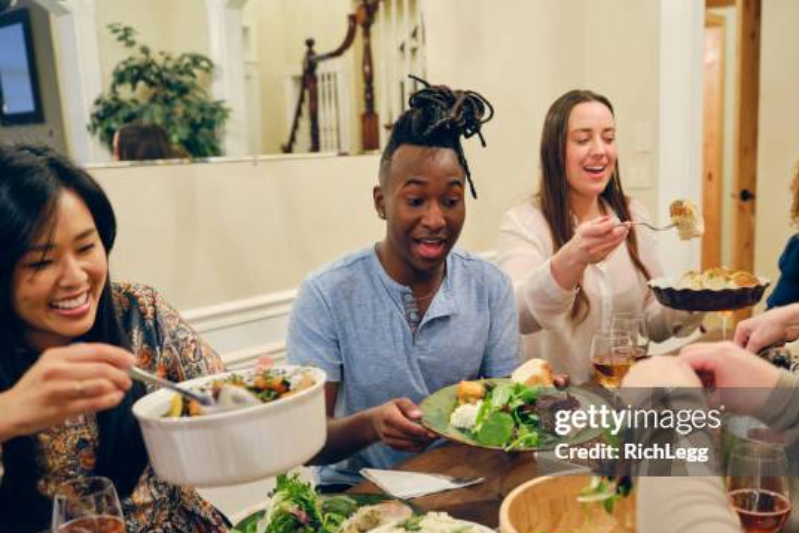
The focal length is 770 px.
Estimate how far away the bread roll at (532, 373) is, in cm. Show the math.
Opposite edges: (510, 377), (554, 378)
True size: about 9.1 cm
Size in pixels = sqrt((554 - 510)^2 + (378 - 377)^2) = 44 px
Depth = focal length * true size / size in pixels = 770 * 9.1 / 44 = 159.2 cm
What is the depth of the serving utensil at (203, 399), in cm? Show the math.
Opposite edges: (130, 376), (260, 402)
True size: about 16.3 cm
Size in pixels = sqrt((260 - 130)^2 + (402 - 376)^2) = 133 px
Depth = focal length * true size / size in pixels = 770 * 16.3 / 133 = 94.4 cm
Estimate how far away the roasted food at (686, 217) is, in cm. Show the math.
Opposite edges: (686, 200), (686, 240)
True size: about 13.1 cm
Size in pixels = 240 - 200 = 40 px
Depth = focal length * true size / size in pixels = 770 * 13.1 / 40 = 252.2 cm
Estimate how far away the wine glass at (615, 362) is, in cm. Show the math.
Opposite edges: (613, 330), (613, 388)
True size: about 13.0 cm
Size in pixels = 388 - 330 = 58 px
Depth = focal length * true size / size in pixels = 770 * 13.0 / 58 = 172.6 cm
